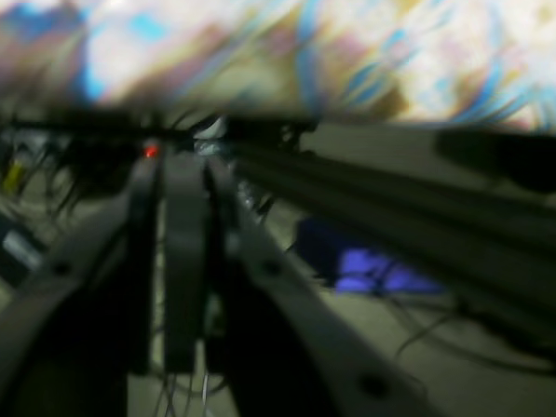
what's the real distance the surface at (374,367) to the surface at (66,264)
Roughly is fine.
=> About 5 cm
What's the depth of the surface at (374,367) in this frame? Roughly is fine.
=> About 7 cm
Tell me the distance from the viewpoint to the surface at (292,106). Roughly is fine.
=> About 21 cm
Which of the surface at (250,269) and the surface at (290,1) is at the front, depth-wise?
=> The surface at (250,269)
